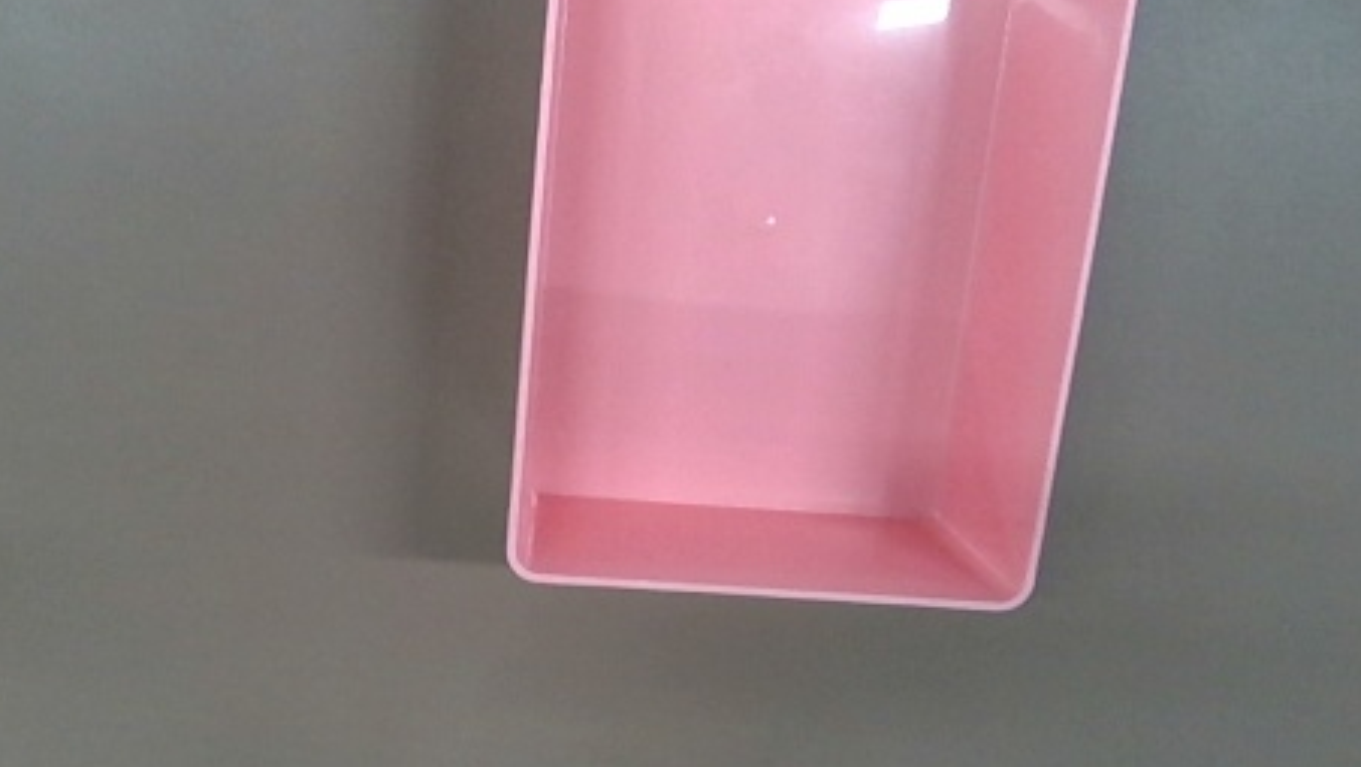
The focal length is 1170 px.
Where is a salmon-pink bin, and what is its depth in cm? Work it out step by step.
Location: (837, 55)
Edges: (535, 196), (1094, 243)
Span in pixels = √((1094 − 535)² + (243 − 196)²) = 561 px
True span ≈ 24.9 cm
Depth = focal length × true span ÷ span in pixels = 1170 × 24.9 ÷ 561 = 51.9 cm
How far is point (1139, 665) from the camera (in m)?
0.626
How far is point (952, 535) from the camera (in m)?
0.586
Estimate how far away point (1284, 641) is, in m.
0.622
